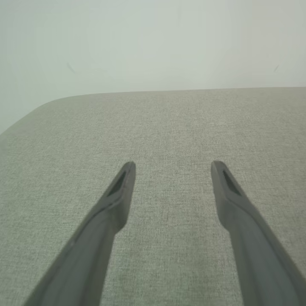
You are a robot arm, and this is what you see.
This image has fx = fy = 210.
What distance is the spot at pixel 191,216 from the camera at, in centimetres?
Around 18.1 centimetres.
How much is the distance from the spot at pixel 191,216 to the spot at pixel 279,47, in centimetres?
Around 57.9 centimetres.
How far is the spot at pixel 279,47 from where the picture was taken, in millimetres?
Around 533 millimetres.
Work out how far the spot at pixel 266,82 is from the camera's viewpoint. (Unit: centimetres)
Around 58.5 centimetres.
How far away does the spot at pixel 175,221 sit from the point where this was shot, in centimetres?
Around 17.9 centimetres.
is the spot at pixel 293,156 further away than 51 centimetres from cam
No.
